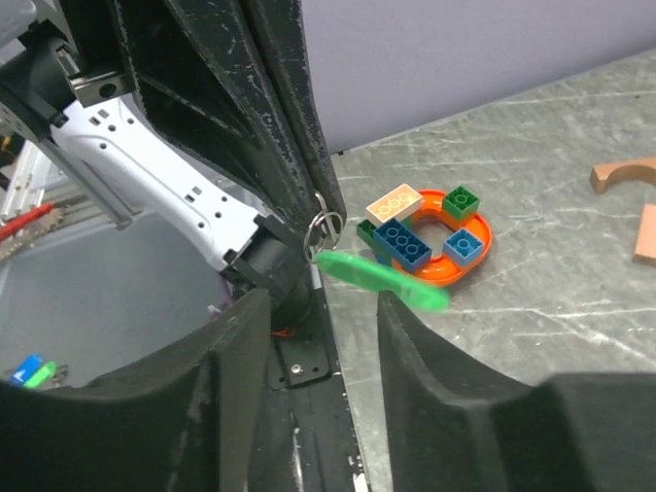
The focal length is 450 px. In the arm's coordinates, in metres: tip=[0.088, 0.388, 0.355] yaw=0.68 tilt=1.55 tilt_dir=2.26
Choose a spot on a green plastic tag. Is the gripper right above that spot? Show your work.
Green plastic tag: pixel (350, 268)
Going straight down, the gripper lands at: (426, 490)
Error right in the image ≈ 0.011 m (measured parallel to the ground, though from here the point appears left of the landing spot)
Error up in the image ≈ 0.010 m
Image right, in the arm's axes = (cos(yaw), sin(yaw)) = (cos(0.68), sin(0.68)) = (0.778, 0.629)
Image up, in the arm's axes = (-sin(yaw), cos(yaw)) = (-0.629, 0.778)
Move = error right · image right + error up · image up = 0.011 · (0.778, 0.629) + 0.010 · (-0.629, 0.778) = (0.002, 0.015) m
New position = tip + move = (0.088, 0.388) + (0.002, 0.015) = (0.090, 0.403) m
Length of the move = √(0.002² + 0.015²) = 0.015 m
Lined up (within 0.02 m)? 0.015 < 0.02, so yes
